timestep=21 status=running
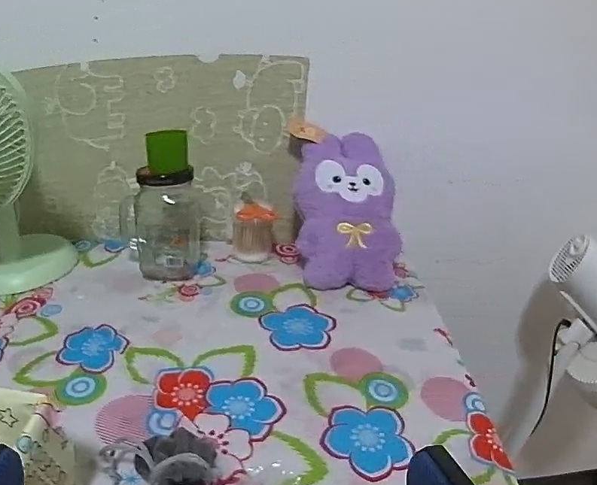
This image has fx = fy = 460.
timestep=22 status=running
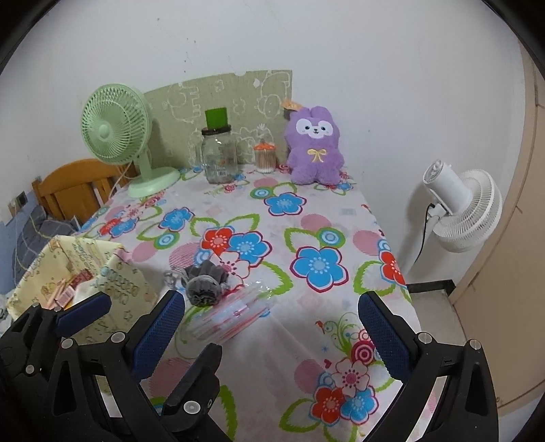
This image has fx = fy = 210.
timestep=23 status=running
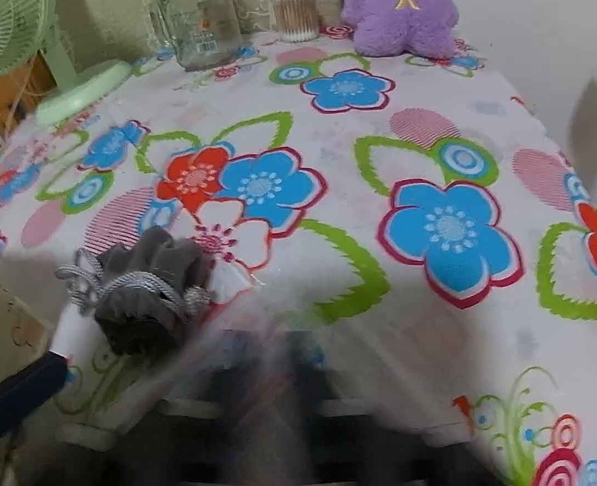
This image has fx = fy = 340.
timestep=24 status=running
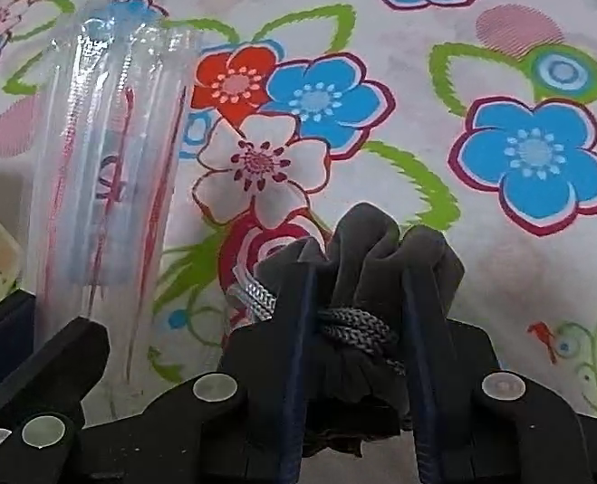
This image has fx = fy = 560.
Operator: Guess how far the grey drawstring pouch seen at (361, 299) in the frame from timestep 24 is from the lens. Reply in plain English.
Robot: It's 12.3 cm away.
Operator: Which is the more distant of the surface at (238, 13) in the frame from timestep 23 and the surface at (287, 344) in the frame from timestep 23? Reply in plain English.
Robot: The surface at (238, 13) in the frame from timestep 23, it's more distant.
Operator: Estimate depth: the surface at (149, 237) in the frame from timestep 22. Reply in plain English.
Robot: 34.8 cm or so.
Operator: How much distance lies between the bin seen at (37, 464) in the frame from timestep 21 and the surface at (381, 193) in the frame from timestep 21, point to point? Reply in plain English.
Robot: It comes to 50.8 cm.
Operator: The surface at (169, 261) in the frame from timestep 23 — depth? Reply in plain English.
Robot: Close to 13.7 cm.
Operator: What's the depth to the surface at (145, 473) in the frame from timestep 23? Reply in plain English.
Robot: Maybe 5.6 cm.
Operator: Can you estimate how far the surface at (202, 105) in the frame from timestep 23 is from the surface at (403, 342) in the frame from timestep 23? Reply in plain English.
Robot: Somewhere around 26.7 cm.
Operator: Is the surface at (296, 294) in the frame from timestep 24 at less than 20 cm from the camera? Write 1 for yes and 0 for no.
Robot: 1
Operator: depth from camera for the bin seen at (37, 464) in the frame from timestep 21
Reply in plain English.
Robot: Maybe 20.2 cm.
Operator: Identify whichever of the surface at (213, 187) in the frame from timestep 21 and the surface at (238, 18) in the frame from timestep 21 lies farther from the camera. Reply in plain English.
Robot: I'd go with the surface at (213, 187) in the frame from timestep 21.
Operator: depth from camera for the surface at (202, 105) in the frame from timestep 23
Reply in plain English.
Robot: That's 29.2 cm.
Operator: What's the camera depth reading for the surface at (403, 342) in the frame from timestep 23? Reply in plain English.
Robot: It's roughly 13.3 cm from the lens.
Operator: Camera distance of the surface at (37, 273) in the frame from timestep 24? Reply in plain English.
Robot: That's 13.3 cm.
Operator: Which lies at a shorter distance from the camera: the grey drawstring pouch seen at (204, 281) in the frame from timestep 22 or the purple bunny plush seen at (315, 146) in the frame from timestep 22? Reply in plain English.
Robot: The grey drawstring pouch, by the look of it.
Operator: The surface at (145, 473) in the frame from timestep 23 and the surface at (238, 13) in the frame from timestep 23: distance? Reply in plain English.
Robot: My estimate is 54.2 cm.
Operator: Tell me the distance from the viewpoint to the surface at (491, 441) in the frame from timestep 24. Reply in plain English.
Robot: About 7.5 cm from the camera.
